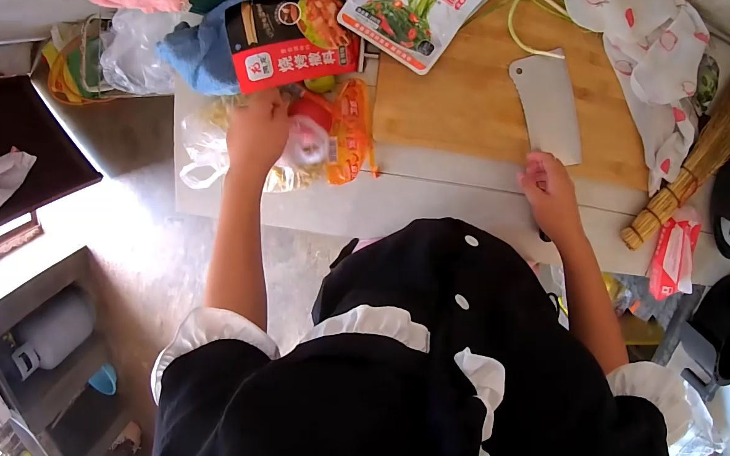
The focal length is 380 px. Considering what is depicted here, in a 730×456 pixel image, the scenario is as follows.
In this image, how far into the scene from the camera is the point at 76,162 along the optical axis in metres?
1.449

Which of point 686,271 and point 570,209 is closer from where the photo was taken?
point 570,209

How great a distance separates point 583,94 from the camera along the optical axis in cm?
47.7

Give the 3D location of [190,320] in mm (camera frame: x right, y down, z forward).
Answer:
(-153, 81, 301)

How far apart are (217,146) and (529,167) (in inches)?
17.84

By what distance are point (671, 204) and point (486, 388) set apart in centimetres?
56.4

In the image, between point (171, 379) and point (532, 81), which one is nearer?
point (171, 379)

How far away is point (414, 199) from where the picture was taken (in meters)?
0.592

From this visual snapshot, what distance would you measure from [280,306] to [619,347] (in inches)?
62.36

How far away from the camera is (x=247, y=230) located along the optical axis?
410 mm

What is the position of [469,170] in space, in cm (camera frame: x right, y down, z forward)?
(15.6, -8.7, 55.2)

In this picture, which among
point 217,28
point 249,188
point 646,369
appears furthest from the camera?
point 217,28

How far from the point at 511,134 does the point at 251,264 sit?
400 millimetres

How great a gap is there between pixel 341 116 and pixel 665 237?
2.017ft

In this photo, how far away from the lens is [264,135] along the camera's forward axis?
16.58 inches

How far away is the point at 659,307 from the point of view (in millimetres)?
762

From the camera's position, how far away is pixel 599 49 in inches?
17.79

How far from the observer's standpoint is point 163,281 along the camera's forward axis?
1760mm

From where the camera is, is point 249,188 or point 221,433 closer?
point 221,433

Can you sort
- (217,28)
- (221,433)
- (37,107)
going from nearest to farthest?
(221,433) → (217,28) → (37,107)

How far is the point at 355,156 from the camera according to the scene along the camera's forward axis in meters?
0.544

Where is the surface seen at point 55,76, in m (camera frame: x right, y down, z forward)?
(-1.470, -0.721, 1.237)

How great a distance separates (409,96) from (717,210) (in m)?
0.660
